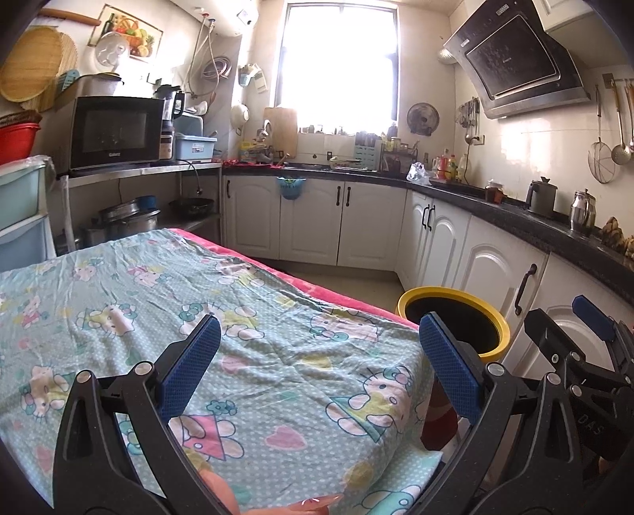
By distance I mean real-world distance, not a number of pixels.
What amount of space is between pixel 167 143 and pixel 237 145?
1042 millimetres

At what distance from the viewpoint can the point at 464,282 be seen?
713 millimetres

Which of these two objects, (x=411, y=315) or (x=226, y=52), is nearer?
(x=411, y=315)

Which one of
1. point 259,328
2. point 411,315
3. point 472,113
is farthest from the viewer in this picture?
point 472,113

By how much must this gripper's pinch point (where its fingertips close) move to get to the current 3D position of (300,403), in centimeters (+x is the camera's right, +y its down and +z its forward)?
(-1.6, 11.4, 7.5)

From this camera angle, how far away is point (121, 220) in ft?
2.690

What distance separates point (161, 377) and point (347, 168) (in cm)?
164.3

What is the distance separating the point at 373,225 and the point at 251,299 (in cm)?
131.4

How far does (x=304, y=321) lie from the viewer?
342 millimetres

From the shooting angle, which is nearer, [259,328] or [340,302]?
[259,328]

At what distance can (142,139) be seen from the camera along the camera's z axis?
67.4 centimetres

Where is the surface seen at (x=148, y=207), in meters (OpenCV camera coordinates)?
(-0.869, -0.229, 1.034)

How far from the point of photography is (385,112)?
1871mm

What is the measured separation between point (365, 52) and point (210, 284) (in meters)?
2.430

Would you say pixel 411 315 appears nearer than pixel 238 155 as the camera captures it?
Yes

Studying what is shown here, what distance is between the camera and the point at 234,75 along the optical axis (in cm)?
152.6

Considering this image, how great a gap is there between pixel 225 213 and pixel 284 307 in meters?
1.454

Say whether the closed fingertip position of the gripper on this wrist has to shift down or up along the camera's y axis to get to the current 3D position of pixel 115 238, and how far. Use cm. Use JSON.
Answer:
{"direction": "up", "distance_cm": 9.5}

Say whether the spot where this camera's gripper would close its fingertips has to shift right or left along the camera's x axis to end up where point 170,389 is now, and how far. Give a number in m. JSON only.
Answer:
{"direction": "left", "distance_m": 0.047}

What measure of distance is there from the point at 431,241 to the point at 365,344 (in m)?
0.916

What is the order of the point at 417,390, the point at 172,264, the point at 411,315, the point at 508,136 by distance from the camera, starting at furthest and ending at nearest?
1. the point at 508,136
2. the point at 411,315
3. the point at 172,264
4. the point at 417,390

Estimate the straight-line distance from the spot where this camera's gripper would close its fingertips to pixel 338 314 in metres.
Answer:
0.244

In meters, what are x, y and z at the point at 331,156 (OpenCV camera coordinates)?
(0.125, -0.810, 1.958)

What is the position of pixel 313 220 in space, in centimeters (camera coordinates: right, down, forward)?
(-2.0, -20.6, 160.8)

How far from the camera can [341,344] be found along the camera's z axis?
0.967 feet

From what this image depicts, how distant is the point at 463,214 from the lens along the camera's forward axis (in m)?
0.758

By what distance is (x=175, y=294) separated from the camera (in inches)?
14.18
